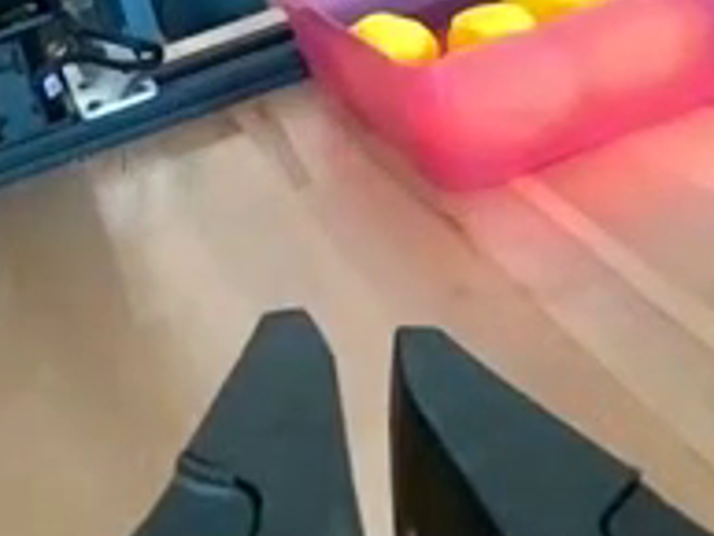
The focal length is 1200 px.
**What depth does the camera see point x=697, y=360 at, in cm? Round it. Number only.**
40

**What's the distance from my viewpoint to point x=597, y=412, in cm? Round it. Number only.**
38

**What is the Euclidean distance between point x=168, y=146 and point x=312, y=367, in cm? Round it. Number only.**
63

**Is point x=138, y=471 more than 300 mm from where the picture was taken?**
yes

